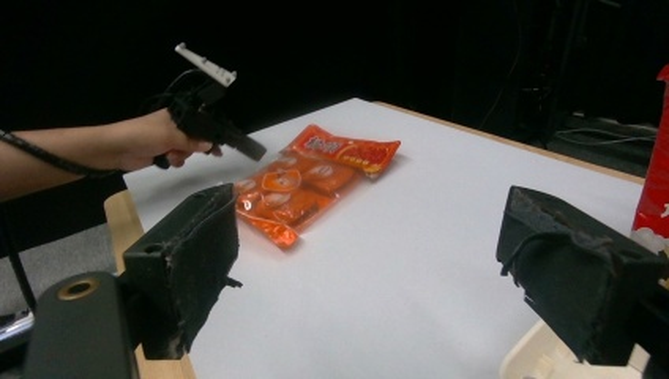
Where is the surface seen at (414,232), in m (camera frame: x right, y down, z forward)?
(0.088, 0.048, 0.375)

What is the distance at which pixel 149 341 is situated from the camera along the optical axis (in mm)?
73

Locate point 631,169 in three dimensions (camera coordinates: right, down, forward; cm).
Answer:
(131.6, -8.4, 150.1)

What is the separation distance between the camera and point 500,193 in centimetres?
41.8

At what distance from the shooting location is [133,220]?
473 millimetres

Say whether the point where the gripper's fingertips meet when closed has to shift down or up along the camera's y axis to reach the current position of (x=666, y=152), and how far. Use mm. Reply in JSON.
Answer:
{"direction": "up", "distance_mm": 29}

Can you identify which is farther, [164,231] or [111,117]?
[111,117]

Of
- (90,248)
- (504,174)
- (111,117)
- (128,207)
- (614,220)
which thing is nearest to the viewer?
(614,220)

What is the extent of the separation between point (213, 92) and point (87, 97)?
898mm

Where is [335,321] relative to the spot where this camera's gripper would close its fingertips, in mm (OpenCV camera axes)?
(-8, 106, 178)

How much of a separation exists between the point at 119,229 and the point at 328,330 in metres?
0.345

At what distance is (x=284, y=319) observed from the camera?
297mm

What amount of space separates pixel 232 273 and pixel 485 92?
152.7 cm

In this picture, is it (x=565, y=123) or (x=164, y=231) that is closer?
(x=164, y=231)

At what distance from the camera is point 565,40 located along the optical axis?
4.455ft

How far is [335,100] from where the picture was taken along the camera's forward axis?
160.4cm

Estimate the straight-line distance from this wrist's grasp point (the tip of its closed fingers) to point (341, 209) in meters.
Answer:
0.317

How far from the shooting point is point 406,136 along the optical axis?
58.6cm

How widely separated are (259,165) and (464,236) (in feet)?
1.091

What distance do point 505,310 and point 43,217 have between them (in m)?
1.600

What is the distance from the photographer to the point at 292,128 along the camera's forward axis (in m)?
0.667

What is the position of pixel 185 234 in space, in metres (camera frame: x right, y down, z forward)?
(-0.032, 0.010, 0.073)

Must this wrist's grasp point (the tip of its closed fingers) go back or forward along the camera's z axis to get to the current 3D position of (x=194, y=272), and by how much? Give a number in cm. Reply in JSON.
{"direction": "back", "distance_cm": 3.6}

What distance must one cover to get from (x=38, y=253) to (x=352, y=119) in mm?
1607

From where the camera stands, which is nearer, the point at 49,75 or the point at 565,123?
the point at 49,75

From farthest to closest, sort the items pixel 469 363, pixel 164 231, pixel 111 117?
pixel 111 117, pixel 469 363, pixel 164 231

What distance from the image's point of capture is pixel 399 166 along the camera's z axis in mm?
502
